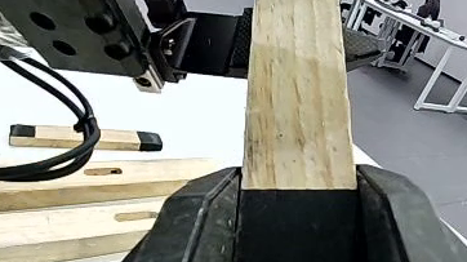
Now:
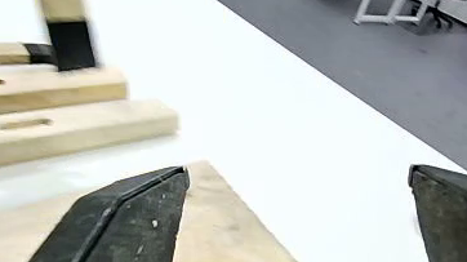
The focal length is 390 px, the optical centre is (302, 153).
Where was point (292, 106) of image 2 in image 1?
hidden
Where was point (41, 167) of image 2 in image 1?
hidden
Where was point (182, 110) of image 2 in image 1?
hidden
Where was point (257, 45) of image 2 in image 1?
hidden
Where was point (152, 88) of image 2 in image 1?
hidden
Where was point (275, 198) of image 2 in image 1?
out of view
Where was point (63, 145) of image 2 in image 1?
hidden
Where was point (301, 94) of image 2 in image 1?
hidden
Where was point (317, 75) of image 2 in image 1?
hidden
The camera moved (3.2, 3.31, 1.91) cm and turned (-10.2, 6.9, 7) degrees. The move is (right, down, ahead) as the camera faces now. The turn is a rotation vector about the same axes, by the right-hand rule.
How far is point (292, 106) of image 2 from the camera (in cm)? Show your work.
Same point in image 1: hidden, so can't triangulate
Estimated depth ≈ 45.9 cm
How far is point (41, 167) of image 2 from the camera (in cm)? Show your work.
Same point in image 1: hidden, so can't triangulate
Estimated depth ≈ 27.6 cm
